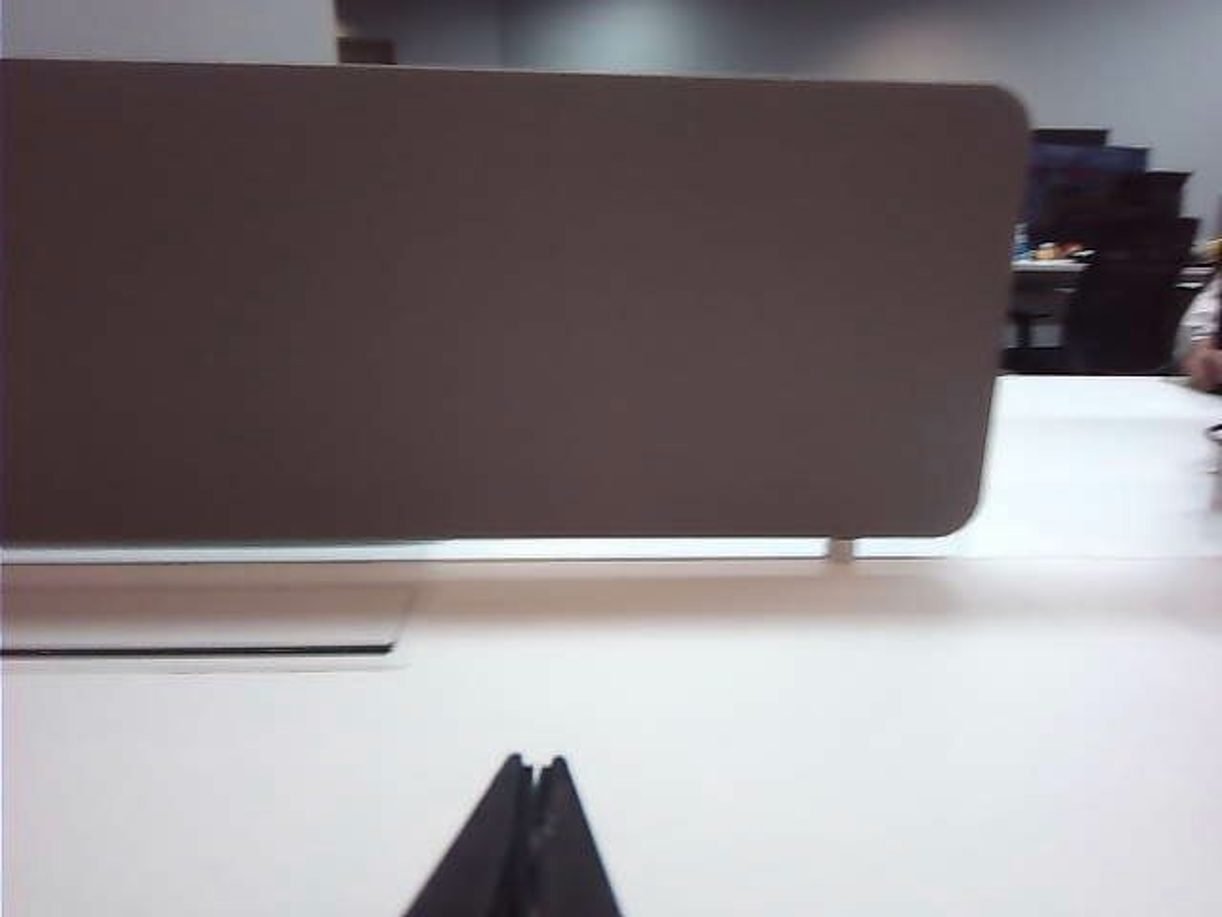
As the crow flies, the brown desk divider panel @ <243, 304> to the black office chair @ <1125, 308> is 335.1 centimeters.
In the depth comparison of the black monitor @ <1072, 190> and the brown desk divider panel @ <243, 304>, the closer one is the brown desk divider panel.
